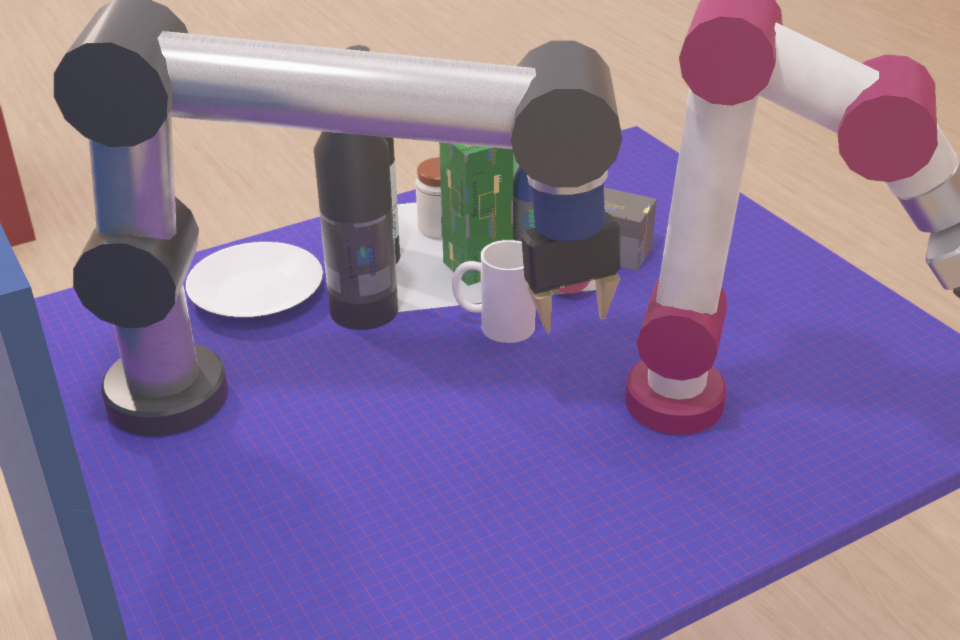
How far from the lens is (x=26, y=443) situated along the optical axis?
0.74m

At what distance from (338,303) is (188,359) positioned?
22.1cm

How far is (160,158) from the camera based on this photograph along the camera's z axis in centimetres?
118.4

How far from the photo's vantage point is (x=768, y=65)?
1.07 meters

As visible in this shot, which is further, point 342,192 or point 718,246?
point 342,192

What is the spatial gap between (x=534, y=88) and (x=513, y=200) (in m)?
0.44

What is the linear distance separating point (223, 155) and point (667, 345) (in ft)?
8.15

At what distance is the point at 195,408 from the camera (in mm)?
1332

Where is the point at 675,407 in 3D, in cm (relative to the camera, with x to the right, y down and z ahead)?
(21.5, 9.6, 131.5)

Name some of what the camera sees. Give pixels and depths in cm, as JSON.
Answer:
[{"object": "box", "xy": [474, 202], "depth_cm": 150.9}, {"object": "mug", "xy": [500, 293], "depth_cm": 143.3}]

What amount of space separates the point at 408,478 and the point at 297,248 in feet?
1.51

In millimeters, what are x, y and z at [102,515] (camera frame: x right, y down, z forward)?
(-391, 203, 1236)

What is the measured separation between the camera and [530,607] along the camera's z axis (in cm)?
113.1

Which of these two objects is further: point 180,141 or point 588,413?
point 180,141

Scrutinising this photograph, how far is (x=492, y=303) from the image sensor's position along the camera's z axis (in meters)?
1.45

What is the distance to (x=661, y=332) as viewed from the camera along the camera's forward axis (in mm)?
1264

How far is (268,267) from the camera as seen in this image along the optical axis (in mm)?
1608

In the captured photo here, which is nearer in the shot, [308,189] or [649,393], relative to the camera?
[649,393]
